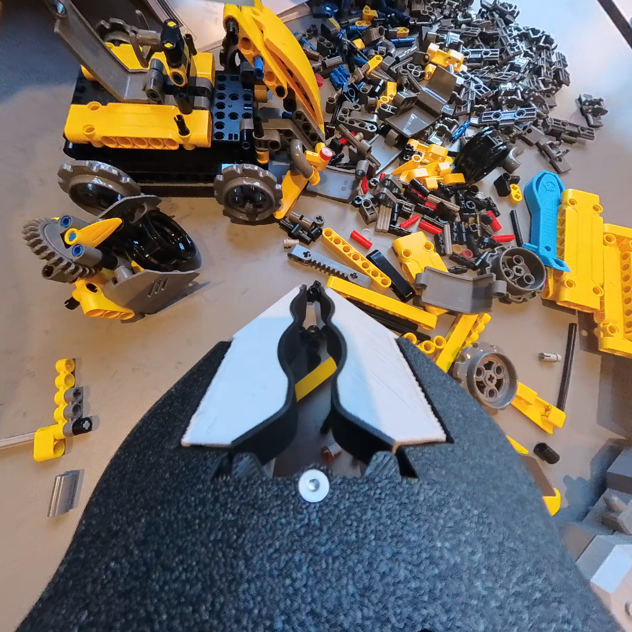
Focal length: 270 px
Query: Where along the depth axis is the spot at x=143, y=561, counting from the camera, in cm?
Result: ~4 cm.
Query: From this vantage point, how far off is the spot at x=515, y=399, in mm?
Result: ~155 mm.
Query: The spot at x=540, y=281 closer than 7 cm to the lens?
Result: No.
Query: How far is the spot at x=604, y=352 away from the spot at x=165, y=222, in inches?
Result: ~11 in.
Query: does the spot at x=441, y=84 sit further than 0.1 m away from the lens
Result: Yes.
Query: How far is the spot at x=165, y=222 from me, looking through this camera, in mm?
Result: ~151 mm.
